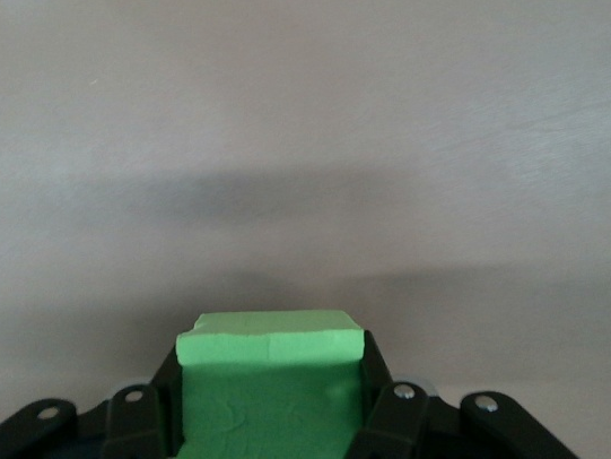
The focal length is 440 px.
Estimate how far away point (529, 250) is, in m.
0.238
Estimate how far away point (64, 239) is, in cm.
29.2
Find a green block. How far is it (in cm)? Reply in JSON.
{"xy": [272, 386], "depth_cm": 12.9}
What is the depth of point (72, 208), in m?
0.290
